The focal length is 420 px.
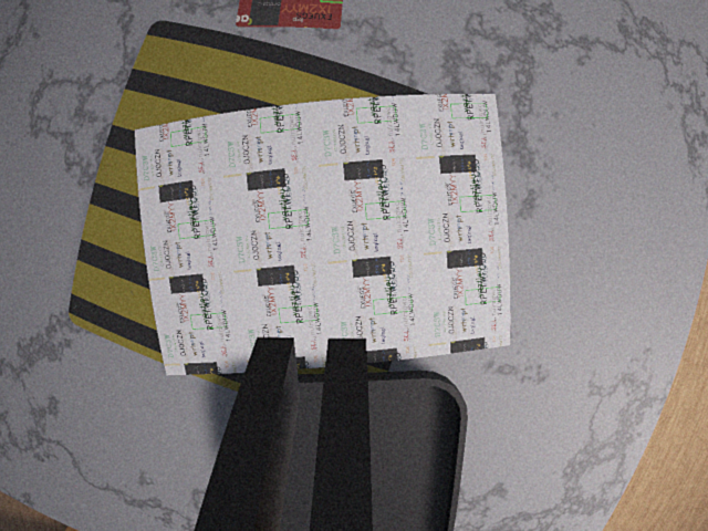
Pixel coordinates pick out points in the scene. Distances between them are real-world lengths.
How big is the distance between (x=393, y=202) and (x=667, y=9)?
0.382 metres

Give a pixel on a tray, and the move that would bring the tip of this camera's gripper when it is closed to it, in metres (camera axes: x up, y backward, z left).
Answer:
(399, 451), offset (-0.141, -0.248, -0.050)

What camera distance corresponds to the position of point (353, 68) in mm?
302

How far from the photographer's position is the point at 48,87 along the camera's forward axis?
0.291 m

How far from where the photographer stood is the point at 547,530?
37.3 cm

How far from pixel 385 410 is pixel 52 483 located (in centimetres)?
39.2

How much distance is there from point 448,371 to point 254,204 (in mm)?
209

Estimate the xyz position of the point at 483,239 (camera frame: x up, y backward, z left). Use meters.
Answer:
(0.021, -0.324, -0.104)

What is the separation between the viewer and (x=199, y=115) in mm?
302

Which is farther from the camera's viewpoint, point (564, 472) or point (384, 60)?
point (564, 472)

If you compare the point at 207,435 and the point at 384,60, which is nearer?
the point at 384,60

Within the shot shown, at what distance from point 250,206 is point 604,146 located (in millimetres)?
310

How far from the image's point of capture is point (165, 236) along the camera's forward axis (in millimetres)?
314

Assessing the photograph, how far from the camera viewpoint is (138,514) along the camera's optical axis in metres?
0.352

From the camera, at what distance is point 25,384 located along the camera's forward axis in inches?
12.92

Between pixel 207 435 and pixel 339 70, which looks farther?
pixel 207 435

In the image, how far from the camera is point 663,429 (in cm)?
124.3

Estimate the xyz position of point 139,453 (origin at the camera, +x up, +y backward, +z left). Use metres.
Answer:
(-0.182, -0.341, 0.207)
